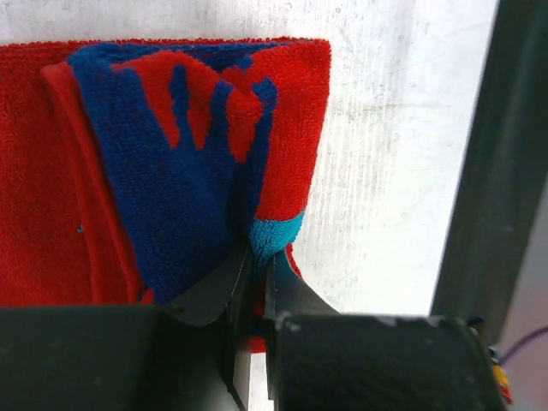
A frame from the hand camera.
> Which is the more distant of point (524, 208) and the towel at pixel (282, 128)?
point (524, 208)
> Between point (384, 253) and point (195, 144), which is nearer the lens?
point (195, 144)
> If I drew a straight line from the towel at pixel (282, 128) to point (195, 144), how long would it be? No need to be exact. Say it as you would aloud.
three centimetres
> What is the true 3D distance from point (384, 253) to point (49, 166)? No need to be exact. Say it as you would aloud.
nineteen centimetres
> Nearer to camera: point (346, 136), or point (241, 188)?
point (241, 188)
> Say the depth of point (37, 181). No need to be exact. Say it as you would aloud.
eleven centimetres
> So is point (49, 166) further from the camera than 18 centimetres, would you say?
no
